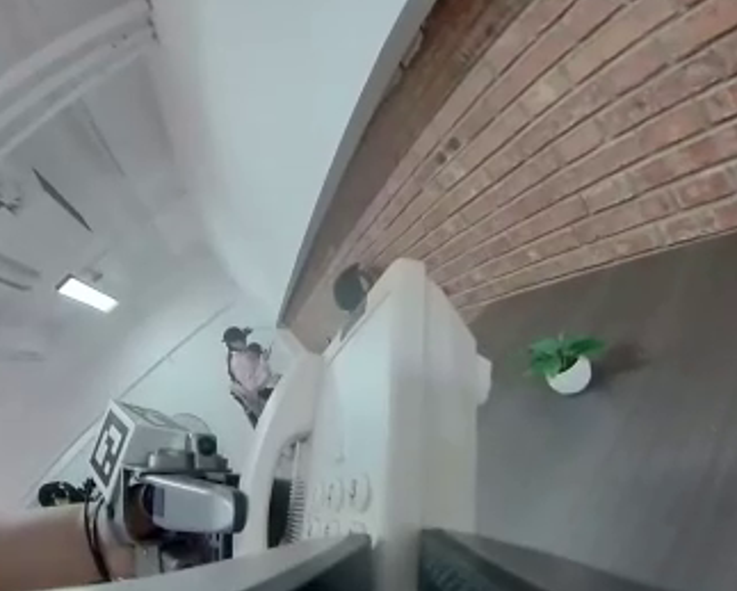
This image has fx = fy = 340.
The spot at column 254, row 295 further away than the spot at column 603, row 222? Yes.
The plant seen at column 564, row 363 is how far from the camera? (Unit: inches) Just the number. 16.1
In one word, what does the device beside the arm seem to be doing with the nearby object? Grasping
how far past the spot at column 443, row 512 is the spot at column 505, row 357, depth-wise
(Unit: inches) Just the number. 22.5
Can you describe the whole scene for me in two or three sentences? A white desk telephone with a handset and keypad stands out in the middle of a tilted, wide-angle view, with a small green plant in a white pot on a dark surface to its right. A brick wall rises behind them, while on the left an arm reaches in beside a device with a black-and-white square marker. Farther back there is a person in a dark cap and a bright ceiling light.
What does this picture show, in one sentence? It shows a close, tilted view of a white telephone near a small potted plant, with a brick wall behind and an arm with a gripper-like device at the left.
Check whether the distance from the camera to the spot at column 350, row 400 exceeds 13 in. No.
